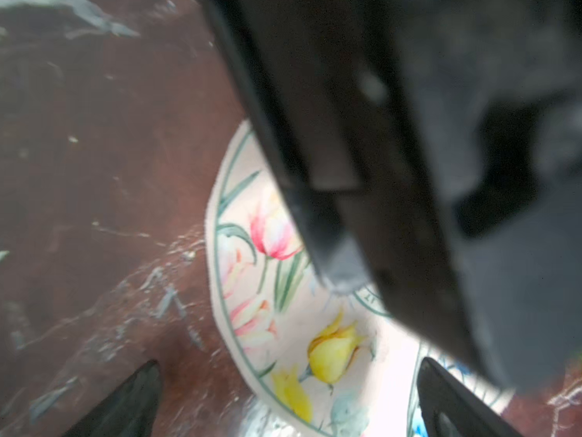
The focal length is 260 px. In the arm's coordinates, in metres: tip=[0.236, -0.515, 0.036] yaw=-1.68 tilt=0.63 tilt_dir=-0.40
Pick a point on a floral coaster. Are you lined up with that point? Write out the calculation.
Floral coaster: at (324, 355)
Going straight down, the gripper lands at: (281, 352)
Error right in the picture ≈ 0.019 m
Error up in the picture ≈ -0.003 m
Picture right, in the arm's axes = (cos(yaw), sin(yaw)) = (cos(-1.68), sin(-1.68)) = (-0.109, -0.994)
Picture up, in the arm's axes = (-sin(yaw), cos(yaw)) = (0.994, -0.109)
Move = error right × picture right + error up × picture up = 0.019 × (-0.109, -0.994) + (-0.003) × (0.994, -0.109) = (-0.005, -0.019) m
Goal = tip + move = (0.236, -0.515) + (-0.005, -0.019) = (0.231, -0.534) m
Distance to move = √((-0.005)² + (-0.019)²) = 0.01965 m
Lined up (within 0.02 m)? 0.01965 < 0.02, so yes
